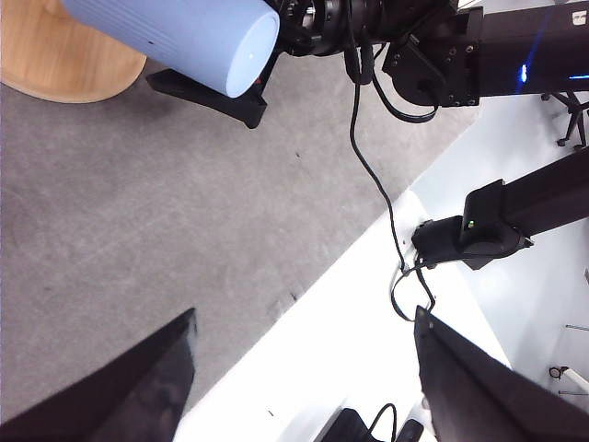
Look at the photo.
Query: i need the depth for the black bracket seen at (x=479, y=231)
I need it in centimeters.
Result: Around 49.8 cm.
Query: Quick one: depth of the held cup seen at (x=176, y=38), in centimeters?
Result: The camera is 23.8 cm from the held cup seen at (x=176, y=38).
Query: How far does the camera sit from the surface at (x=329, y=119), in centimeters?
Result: 53.4 cm.
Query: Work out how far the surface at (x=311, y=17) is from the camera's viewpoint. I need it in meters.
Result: About 0.295 m.
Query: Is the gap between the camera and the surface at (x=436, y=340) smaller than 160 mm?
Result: Yes.
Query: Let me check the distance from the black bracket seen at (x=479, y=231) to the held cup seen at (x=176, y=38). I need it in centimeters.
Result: approx 39.8 cm
